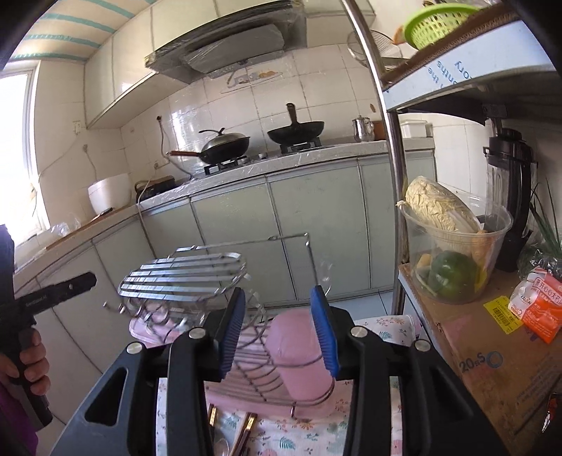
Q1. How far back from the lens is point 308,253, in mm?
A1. Roughly 1002 millimetres.

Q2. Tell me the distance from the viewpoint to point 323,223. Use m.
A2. Estimated at 0.937 metres.

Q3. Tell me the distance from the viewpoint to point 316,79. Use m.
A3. Close to 1.130 metres.

